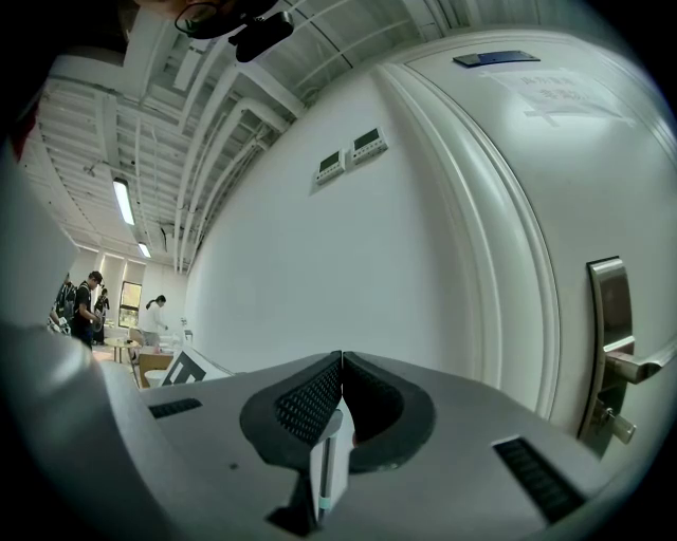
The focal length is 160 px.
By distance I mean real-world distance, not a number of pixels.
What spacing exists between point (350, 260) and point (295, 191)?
34.5 centimetres

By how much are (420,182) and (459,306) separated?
0.205 metres

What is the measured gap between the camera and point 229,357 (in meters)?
0.544

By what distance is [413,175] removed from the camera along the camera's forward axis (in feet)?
0.798

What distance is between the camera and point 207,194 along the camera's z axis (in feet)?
4.935

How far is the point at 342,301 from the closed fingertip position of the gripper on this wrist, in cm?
16.7

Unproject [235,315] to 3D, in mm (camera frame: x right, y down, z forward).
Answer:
(-418, 179, 559)

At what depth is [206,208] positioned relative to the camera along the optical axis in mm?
1475

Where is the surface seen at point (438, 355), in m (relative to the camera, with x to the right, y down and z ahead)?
(0.122, 0.106, 0.167)

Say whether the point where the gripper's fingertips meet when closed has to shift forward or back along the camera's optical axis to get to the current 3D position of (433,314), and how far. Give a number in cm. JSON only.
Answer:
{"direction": "forward", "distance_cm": 7.8}

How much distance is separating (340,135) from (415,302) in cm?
52.8

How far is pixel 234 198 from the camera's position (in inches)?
46.02

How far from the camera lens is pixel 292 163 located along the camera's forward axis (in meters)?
0.568

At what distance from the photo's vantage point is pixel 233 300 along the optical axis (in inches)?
23.66

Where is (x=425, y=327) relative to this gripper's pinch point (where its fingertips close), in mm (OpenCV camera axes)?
(118, 20, 80)

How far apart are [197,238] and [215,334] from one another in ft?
7.210

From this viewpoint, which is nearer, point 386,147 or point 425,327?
point 425,327

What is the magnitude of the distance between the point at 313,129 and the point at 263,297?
71.7 cm

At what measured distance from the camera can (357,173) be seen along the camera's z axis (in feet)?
1.074

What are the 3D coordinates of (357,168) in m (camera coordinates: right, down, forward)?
(0.039, -0.237, 0.332)

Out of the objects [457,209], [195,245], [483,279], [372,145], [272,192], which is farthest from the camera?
[195,245]

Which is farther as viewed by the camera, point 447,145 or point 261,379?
point 447,145

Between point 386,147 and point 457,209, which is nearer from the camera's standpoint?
point 457,209

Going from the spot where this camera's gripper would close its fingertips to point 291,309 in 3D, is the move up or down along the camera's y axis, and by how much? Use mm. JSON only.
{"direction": "down", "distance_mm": 35}

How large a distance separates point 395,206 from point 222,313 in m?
0.858

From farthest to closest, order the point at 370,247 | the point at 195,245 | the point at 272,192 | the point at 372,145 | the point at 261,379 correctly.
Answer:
the point at 195,245
the point at 272,192
the point at 372,145
the point at 370,247
the point at 261,379

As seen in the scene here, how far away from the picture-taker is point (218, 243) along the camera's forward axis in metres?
1.103
